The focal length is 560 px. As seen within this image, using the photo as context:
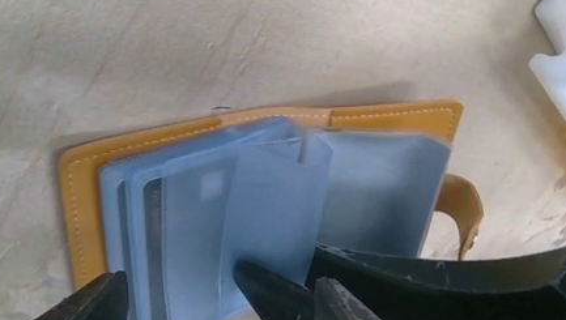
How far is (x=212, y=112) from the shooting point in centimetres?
19.8

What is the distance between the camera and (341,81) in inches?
8.79

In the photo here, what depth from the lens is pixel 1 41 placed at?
0.489 ft

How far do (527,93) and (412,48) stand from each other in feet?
0.310

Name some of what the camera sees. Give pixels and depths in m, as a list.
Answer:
- sleeves (211, 227): 0.210 m

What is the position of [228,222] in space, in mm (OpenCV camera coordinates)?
(-21, 24, 213)

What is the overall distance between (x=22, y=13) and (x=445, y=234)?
251 mm

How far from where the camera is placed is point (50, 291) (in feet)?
0.653

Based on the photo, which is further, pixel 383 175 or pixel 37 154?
pixel 383 175

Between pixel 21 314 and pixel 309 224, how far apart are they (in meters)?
0.112

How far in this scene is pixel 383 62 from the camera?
0.230 m

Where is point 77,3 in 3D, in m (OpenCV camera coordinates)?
(-0.057, -0.043, 0.155)

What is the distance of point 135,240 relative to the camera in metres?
0.193

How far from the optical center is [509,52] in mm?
269

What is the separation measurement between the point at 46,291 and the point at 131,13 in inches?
4.17

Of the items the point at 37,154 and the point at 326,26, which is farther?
the point at 326,26

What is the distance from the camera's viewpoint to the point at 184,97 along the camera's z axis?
7.43 inches

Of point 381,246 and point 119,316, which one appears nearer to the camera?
point 119,316
